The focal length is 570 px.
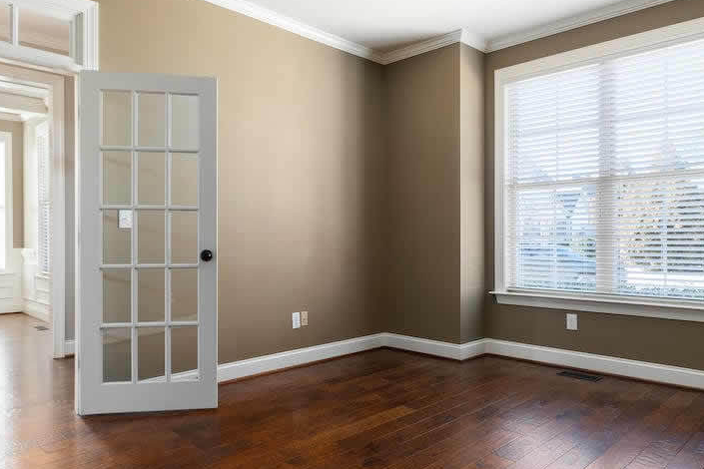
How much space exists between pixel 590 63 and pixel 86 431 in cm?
423

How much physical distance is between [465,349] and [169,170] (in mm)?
2741

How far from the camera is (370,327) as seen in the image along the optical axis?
521 centimetres

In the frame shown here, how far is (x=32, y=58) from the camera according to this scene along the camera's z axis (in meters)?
3.31

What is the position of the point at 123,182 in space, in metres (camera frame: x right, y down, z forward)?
(-1.36, -0.30, 3.44)

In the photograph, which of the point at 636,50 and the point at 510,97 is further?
the point at 510,97

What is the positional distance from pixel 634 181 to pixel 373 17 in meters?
2.32

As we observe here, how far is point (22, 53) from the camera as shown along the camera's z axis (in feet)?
10.7

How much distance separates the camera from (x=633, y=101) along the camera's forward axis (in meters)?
4.12

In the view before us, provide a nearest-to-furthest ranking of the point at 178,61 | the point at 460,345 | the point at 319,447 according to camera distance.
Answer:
the point at 319,447, the point at 178,61, the point at 460,345

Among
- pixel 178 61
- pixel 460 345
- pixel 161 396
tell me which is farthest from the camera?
pixel 460 345

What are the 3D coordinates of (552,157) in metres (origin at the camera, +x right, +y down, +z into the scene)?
(1.61, -0.61, 4.56)

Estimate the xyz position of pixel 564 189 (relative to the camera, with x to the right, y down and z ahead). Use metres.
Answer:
(1.68, -0.35, 4.47)

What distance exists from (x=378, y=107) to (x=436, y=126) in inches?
27.8

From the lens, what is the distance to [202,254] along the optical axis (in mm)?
3425

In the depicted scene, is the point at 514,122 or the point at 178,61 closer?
the point at 178,61

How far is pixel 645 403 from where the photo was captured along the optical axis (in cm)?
342

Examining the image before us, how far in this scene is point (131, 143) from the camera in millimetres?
3491

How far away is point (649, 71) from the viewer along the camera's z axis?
405 centimetres

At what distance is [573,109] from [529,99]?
16.3 inches

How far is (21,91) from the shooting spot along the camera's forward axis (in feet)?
21.8

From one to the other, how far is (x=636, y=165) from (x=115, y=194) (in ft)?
11.5

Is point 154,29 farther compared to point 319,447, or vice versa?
point 154,29
